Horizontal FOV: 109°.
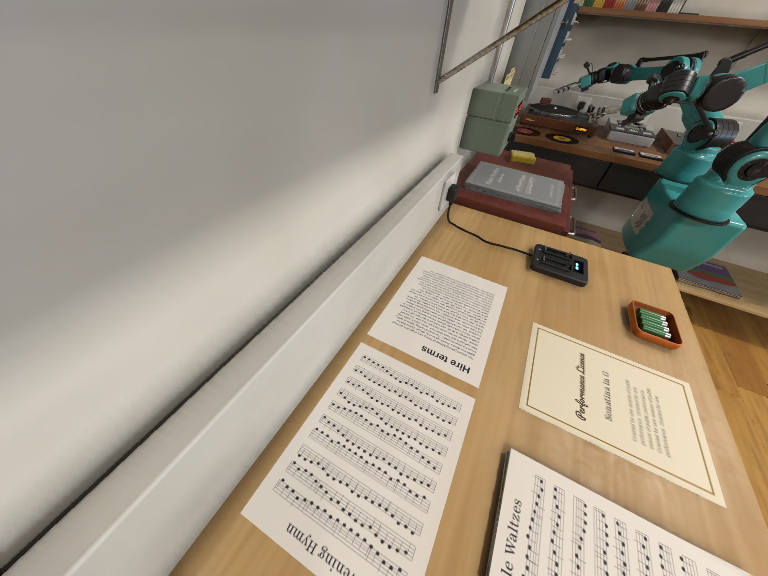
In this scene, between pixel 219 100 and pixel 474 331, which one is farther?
pixel 474 331

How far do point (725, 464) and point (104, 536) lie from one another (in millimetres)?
739

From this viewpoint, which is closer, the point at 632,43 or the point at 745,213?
the point at 745,213

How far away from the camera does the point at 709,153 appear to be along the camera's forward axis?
107.3 centimetres

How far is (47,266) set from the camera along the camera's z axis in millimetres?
162

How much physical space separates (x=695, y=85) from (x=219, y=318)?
51.52 inches

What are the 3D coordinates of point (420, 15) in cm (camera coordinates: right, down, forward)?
(5.5, -41.3, 41.9)

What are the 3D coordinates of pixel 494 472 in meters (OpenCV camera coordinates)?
(0.151, 0.252, 0.378)

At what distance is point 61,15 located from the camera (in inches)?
5.25

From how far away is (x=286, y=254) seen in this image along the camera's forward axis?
0.35 m

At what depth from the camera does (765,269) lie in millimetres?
1898

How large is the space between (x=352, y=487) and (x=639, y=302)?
0.69 metres

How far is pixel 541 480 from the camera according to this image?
0.36 meters

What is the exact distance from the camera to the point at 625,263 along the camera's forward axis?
74.3 cm

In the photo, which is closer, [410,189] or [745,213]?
[410,189]

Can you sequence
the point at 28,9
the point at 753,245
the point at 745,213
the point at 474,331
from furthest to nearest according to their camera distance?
the point at 753,245 > the point at 745,213 > the point at 474,331 > the point at 28,9

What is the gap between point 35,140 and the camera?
140mm

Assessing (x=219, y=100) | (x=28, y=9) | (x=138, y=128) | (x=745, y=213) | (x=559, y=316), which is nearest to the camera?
(x=28, y=9)

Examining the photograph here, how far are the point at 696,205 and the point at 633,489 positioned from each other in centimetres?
103.4

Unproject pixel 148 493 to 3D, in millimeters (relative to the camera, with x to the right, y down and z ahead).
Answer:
(-190, 166, 223)

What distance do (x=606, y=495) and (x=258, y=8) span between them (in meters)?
0.65

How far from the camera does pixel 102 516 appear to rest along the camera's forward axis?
0.687ft

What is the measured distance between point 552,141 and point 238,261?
1771 millimetres
